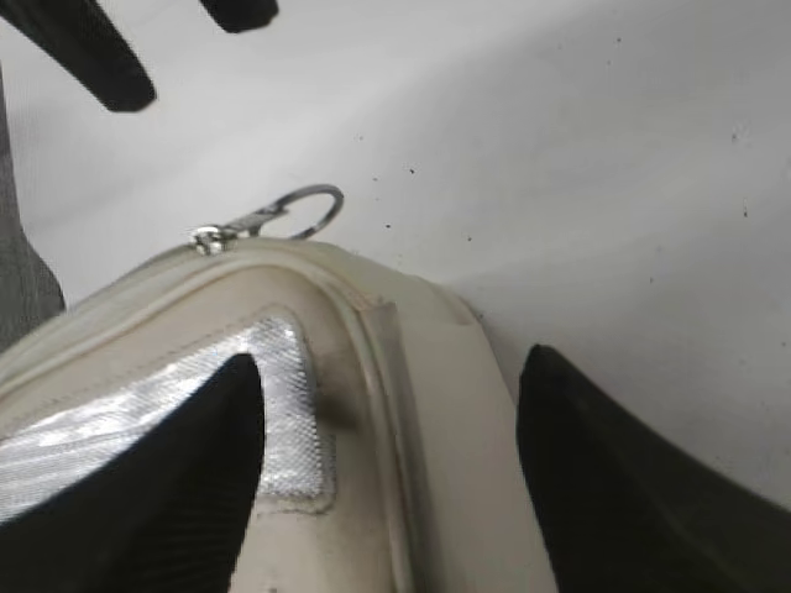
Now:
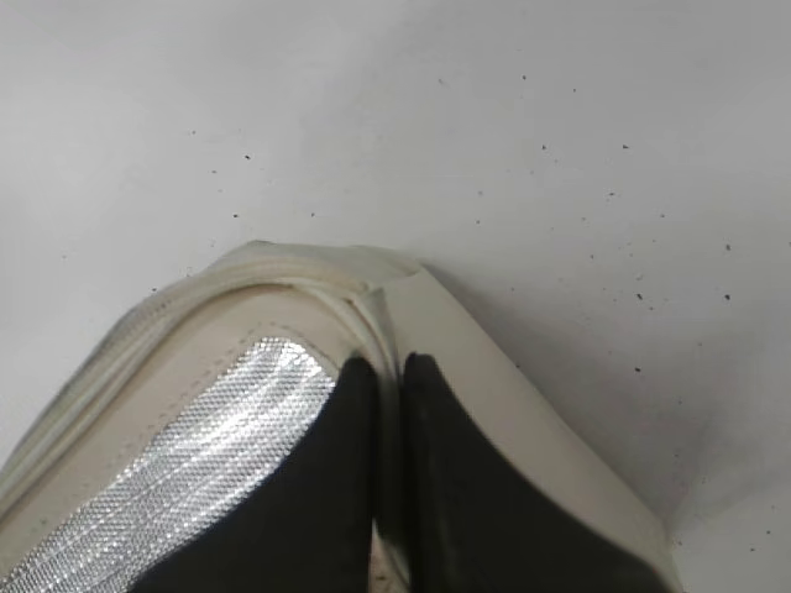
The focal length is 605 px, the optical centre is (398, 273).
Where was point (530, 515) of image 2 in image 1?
on the gripper
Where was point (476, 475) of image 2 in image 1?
on the gripper
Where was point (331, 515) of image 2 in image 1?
on the gripper
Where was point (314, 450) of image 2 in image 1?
on the gripper
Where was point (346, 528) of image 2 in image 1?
on the gripper
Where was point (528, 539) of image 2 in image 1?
on the gripper
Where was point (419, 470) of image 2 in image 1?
on the gripper
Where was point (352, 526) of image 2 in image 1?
on the gripper
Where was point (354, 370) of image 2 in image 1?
on the gripper
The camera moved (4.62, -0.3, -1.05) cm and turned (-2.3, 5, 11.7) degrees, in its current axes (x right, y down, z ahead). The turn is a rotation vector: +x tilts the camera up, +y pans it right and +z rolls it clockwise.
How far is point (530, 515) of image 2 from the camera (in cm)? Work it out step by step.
Same point in image 1: it moves with the camera, so can't triangulate
Depth ≈ 6.8 cm
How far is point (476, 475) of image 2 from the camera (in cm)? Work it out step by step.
Same point in image 1: it moves with the camera, so can't triangulate
Depth ≈ 7.7 cm
